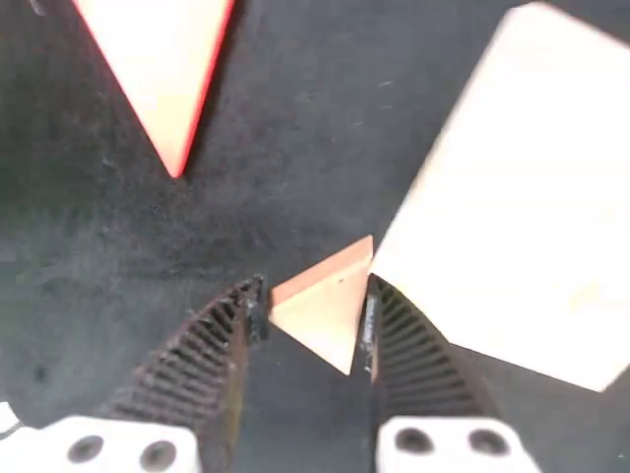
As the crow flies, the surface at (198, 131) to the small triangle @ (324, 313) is 8.8 centimeters.
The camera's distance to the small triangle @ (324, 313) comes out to 12.2 centimeters.
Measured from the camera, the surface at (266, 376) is 21.8 centimeters away.
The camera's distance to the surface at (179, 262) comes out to 19.3 centimeters.
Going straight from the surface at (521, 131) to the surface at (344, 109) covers 6.4 centimeters.
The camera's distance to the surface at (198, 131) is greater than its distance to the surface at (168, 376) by 7.8 centimeters.
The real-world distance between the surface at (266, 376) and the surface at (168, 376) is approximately 13.6 centimeters.
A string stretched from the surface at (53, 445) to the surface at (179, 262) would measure 12.3 centimeters.
